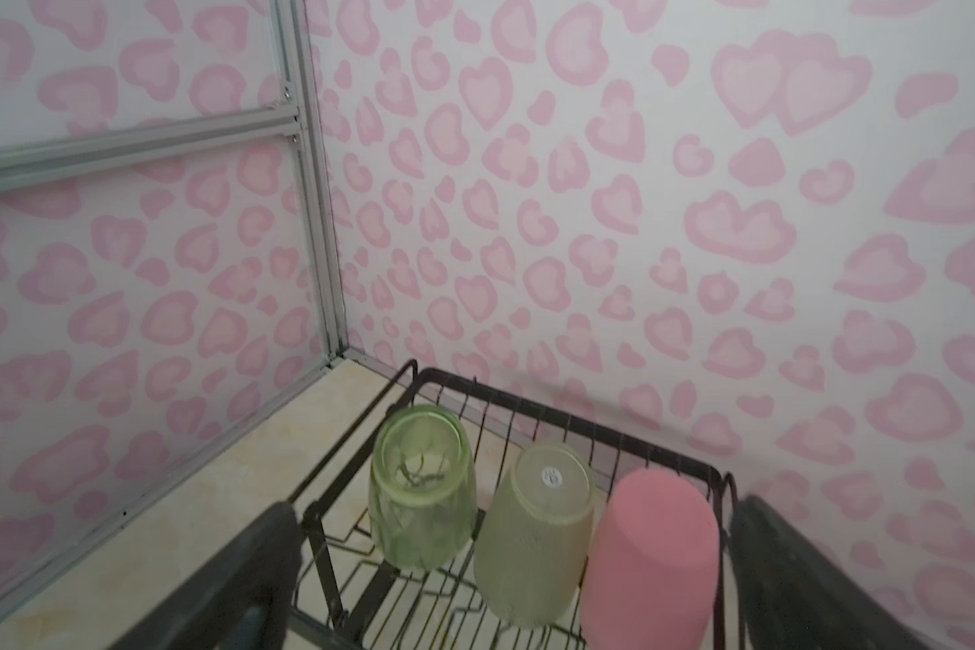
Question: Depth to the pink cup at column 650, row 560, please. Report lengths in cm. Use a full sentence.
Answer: The camera sees the pink cup at column 650, row 560 at a depth of 23.7 cm.

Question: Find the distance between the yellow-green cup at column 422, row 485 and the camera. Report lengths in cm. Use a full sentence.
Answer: Relative to the camera, the yellow-green cup at column 422, row 485 sits at a depth of 28.3 cm.

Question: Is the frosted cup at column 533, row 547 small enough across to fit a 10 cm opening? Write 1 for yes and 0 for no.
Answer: 1

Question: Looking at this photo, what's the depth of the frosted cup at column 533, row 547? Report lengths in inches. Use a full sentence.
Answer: In camera coordinates, the frosted cup at column 533, row 547 has a depth of 10.4 in.

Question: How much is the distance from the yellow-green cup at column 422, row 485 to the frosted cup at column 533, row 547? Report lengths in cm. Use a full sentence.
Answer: The yellow-green cup at column 422, row 485 and the frosted cup at column 533, row 547 are 7.6 cm apart.

